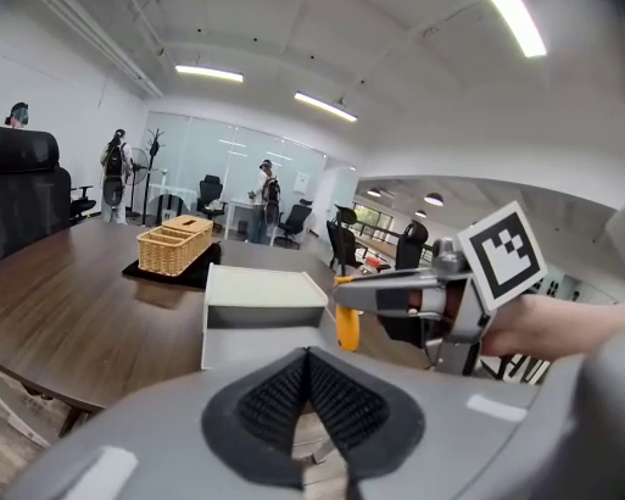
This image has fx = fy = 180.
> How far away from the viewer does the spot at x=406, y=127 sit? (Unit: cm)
319.7 cm
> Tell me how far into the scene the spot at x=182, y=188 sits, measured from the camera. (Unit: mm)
3365 mm
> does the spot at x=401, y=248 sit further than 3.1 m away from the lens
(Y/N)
N
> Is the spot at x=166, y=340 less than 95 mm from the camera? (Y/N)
N
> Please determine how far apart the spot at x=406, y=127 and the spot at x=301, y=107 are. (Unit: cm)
229.3 cm
